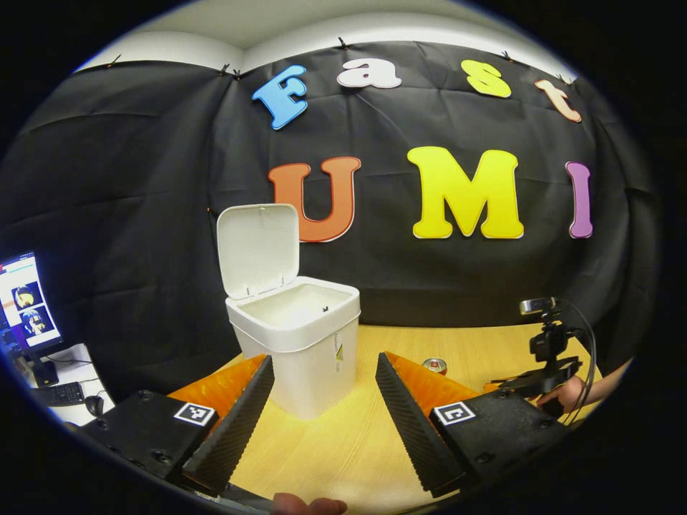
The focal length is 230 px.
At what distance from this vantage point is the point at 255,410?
86 mm

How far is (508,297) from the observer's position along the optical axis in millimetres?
561

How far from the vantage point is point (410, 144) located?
54.8 cm

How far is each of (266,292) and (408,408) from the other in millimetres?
407

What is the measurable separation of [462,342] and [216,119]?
1.265 m

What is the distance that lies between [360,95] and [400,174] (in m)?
0.344

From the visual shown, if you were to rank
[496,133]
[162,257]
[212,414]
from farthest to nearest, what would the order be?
1. [162,257]
2. [496,133]
3. [212,414]

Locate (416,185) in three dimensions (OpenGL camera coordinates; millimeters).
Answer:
(200, 222, -572)

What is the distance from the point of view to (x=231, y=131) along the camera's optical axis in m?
0.668

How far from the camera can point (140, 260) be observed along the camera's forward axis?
537 millimetres

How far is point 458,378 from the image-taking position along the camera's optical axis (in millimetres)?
425

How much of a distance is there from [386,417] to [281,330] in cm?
31.5

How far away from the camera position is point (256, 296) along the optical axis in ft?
1.366

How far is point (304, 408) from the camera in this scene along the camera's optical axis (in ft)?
1.092

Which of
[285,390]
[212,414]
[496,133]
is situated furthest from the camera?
[496,133]

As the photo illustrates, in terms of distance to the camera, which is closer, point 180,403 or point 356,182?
point 180,403

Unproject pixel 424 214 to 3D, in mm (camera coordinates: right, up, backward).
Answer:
(218, 131, -583)

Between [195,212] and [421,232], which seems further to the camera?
[195,212]

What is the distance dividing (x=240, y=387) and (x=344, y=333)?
11.43 inches

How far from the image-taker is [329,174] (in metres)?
0.644

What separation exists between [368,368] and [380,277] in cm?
29.6

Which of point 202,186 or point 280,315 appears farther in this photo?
point 202,186

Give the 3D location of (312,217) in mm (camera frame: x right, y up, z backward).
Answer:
(-95, 138, -685)
